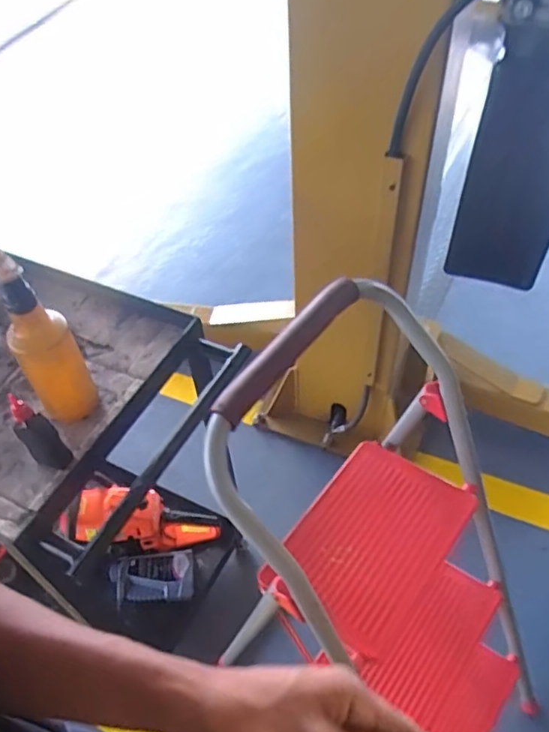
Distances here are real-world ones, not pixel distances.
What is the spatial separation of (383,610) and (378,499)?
0.569 feet

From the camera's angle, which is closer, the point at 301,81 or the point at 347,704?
the point at 347,704

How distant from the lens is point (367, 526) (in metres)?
0.883

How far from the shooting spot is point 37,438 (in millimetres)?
802

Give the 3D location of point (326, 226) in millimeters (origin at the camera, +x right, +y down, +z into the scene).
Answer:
(119, -323, 1469)

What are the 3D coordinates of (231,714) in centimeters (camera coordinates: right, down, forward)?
(-2.5, 20.4, 33.1)

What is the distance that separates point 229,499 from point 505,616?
2.698 ft

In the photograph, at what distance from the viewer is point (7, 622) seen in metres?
0.358

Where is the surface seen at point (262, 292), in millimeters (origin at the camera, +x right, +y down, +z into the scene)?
(-49, -275, 2361)

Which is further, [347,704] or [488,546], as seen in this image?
[488,546]

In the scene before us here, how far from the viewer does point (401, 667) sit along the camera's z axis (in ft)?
2.582

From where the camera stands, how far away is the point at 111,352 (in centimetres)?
98.2

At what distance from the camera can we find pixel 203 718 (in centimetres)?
33.3

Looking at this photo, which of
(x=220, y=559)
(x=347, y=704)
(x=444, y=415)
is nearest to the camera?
(x=347, y=704)

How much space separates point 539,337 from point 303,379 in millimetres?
968

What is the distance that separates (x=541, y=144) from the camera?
1.121m

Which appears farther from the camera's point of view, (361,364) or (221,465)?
(361,364)

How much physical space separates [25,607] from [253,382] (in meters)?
0.327

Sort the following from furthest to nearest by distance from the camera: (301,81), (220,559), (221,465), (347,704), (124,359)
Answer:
(220,559) → (301,81) → (124,359) → (221,465) → (347,704)

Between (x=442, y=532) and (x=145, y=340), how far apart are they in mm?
553

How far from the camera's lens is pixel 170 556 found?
144.3 centimetres

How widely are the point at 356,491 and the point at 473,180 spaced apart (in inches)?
26.45

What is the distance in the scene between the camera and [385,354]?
1.583 meters
